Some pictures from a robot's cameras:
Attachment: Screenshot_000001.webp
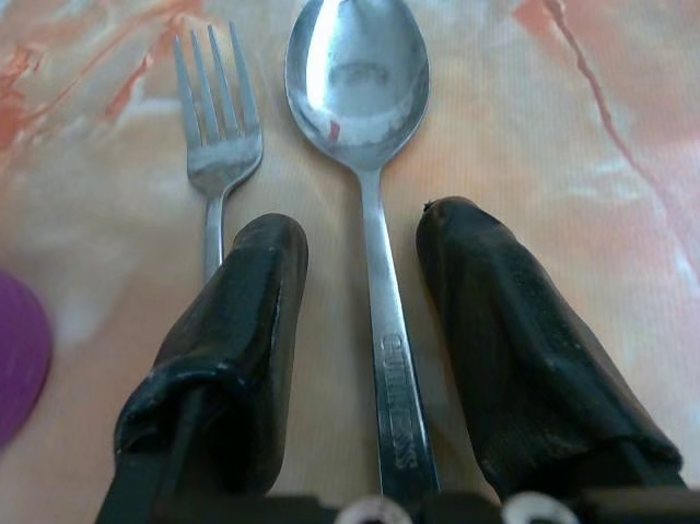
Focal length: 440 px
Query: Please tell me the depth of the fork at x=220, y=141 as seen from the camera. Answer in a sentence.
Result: The camera is 13.1 centimetres from the fork at x=220, y=141.
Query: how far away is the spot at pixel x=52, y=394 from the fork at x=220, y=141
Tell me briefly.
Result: 8.0 centimetres
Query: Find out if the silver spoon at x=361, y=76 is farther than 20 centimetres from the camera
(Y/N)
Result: N.
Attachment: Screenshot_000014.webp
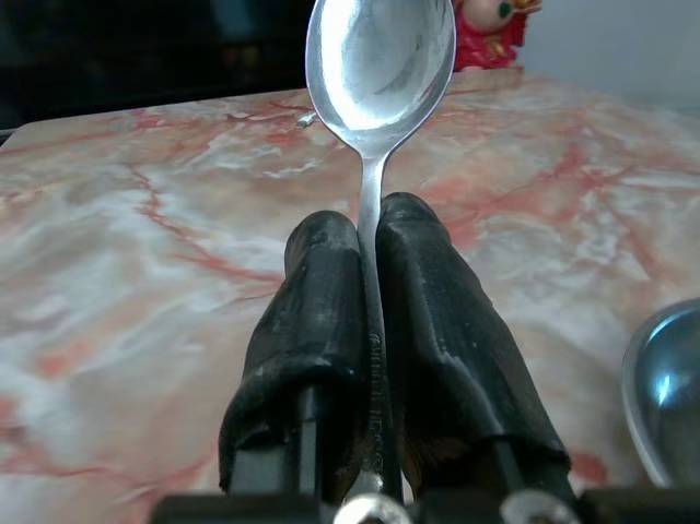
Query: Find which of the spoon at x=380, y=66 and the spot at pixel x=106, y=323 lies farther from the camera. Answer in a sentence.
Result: The more distant is the spot at pixel x=106, y=323.
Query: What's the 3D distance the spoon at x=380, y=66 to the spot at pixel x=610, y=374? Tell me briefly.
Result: Around 20.2 centimetres.
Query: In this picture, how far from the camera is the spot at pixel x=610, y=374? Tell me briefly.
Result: 22.6 centimetres, roughly.
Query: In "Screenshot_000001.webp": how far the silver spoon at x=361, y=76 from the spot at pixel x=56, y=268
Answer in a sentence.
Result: They're about 10.0 centimetres apart.
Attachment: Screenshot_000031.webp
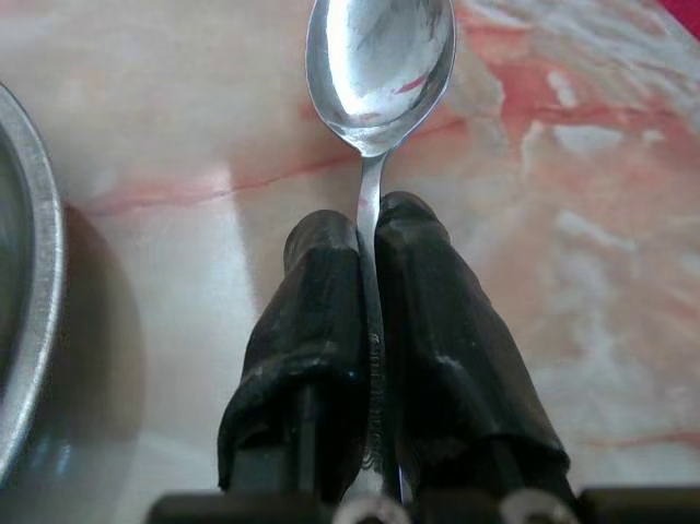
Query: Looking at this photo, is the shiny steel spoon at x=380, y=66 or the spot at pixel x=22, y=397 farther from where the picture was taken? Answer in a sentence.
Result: It's the shiny steel spoon at x=380, y=66.
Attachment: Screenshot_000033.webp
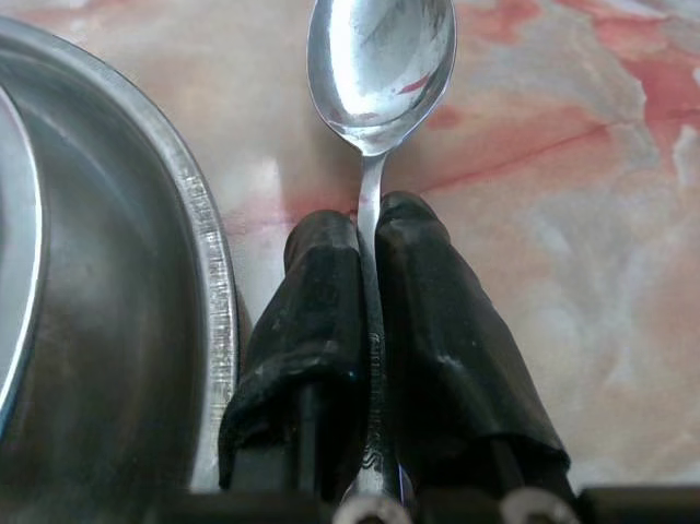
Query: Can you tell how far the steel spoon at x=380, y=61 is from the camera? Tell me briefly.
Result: Roughly 11.7 centimetres from the viewpoint.
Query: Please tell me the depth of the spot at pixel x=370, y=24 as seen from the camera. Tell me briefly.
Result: About 11.6 centimetres.
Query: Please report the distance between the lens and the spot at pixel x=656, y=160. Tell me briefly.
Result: Approximately 14.9 centimetres.
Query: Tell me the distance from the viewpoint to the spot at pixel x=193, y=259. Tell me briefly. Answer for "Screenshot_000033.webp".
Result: Approximately 9.6 centimetres.
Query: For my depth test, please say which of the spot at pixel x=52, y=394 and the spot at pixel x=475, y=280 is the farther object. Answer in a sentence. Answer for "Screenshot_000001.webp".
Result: My answer is the spot at pixel x=52, y=394.
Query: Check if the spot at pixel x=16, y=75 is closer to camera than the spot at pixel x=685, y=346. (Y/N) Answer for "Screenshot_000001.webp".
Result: N.
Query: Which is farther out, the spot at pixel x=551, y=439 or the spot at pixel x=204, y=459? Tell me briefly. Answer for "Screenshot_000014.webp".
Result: The spot at pixel x=204, y=459, I'd say.
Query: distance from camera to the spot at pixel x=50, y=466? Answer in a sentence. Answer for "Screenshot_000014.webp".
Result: It's roughly 19.5 centimetres from the lens.
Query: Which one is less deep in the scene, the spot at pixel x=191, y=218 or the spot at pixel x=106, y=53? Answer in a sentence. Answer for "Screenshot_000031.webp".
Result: The nearer one is the spot at pixel x=191, y=218.
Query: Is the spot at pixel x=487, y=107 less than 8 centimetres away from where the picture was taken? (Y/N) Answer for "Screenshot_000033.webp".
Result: N.
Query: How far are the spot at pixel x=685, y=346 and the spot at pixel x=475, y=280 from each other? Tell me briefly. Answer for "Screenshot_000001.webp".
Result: Close to 5.2 centimetres.
